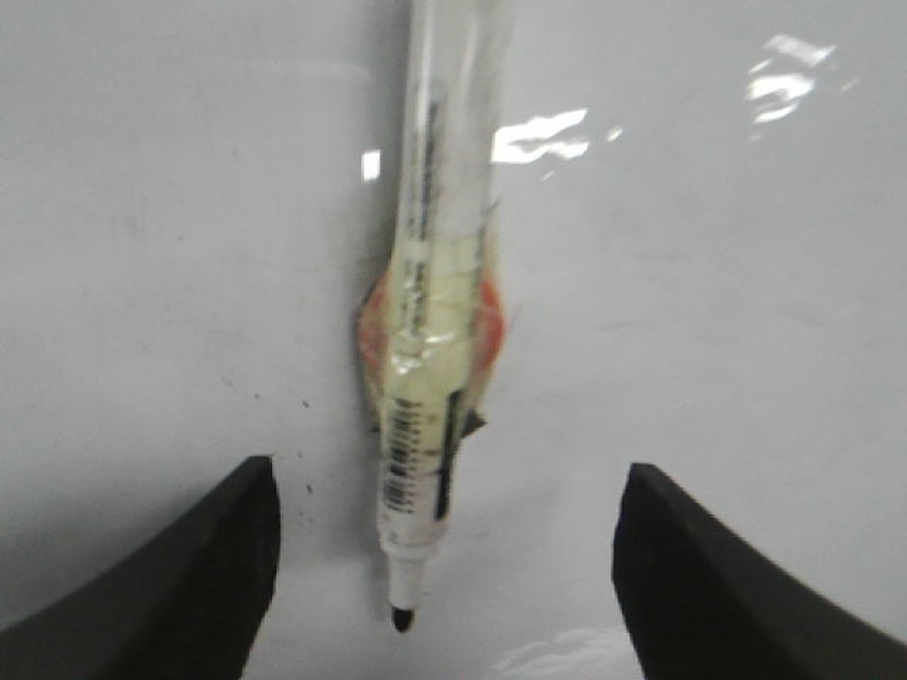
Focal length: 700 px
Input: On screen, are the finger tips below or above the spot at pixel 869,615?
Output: above
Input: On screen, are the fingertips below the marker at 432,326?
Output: yes
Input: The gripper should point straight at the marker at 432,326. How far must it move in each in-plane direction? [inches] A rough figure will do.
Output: left: 0, up: 1
